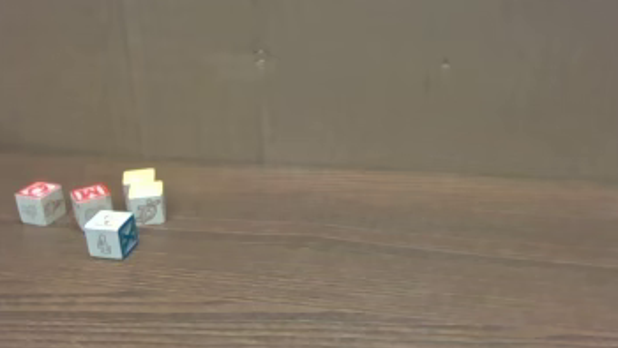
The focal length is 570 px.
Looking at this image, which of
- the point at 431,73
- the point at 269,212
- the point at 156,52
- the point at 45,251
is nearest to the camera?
the point at 45,251

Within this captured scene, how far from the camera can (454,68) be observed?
57.6 centimetres

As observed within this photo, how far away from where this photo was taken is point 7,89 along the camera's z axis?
2.241ft

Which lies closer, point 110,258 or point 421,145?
point 110,258

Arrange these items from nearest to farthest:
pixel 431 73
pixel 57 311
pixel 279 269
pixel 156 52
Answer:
pixel 57 311, pixel 279 269, pixel 431 73, pixel 156 52

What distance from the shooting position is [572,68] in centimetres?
55.6

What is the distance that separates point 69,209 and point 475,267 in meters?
0.38

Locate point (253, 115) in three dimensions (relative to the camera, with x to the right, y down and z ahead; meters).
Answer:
(-0.061, -0.064, 0.635)

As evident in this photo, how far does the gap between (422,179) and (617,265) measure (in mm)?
209

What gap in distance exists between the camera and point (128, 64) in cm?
63.9

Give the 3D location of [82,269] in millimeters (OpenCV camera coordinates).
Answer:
(-184, 78, 461)

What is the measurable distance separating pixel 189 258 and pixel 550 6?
40.1 centimetres

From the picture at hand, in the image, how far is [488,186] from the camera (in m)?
0.59

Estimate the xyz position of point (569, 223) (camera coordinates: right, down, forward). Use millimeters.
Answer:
(234, 45, 513)

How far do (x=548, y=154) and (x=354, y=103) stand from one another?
0.21 metres

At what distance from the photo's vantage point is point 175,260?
0.47 metres

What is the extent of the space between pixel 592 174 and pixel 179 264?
1.395 ft

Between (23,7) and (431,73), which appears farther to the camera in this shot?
(23,7)

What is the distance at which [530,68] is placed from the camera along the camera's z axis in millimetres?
564

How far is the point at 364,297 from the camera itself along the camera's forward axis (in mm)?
420

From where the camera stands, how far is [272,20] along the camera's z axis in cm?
59.0

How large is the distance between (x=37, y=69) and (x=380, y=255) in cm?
46.0

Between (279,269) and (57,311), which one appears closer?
(57,311)
